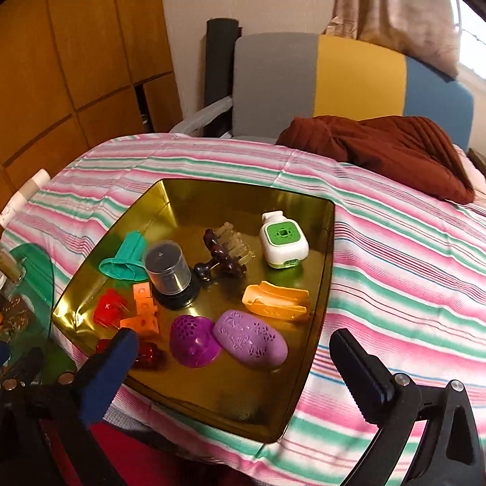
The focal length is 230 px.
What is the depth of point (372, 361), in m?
0.073
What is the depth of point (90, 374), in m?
0.065
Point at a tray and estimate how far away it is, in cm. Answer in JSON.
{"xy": [236, 399], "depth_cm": 19.1}
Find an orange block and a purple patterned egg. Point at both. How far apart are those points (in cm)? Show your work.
Orange block: pixel (144, 324), depth ≈ 21.9 cm
Purple patterned egg: pixel (242, 335), depth ≈ 19.8 cm
Offset in the image plane ≈ 9.9 cm
Depth offset = 21.9 - 19.8 = 2.1 cm
Total distance = √(offset in the image plane² + depth offset²) = √(9.9² + 2.1²) = 10.1 cm
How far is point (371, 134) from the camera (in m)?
0.463
